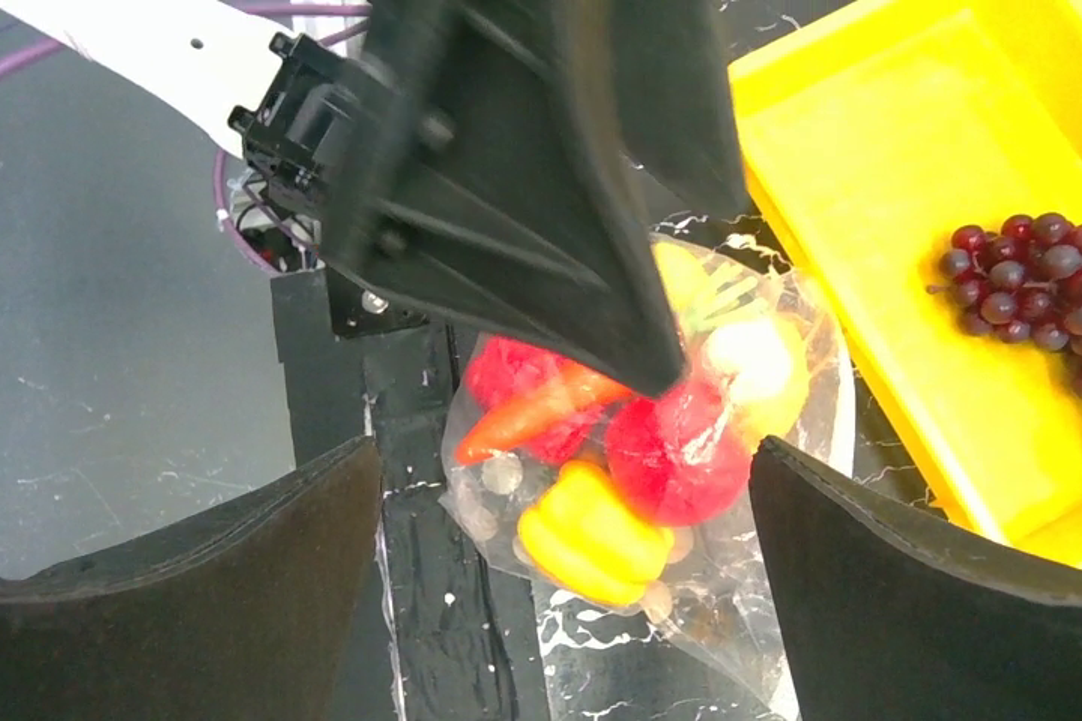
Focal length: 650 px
Any idea how wide the yellow toy pepper near 591,544 is? Somewhere near 3 inches.
How far back from the lens is the orange toy carrot near 577,389? Its depth is about 14 inches.
Looking at this photo, is the yellow plastic tray or the yellow toy pepper near 591,544 farther from where the picture was taken? the yellow plastic tray
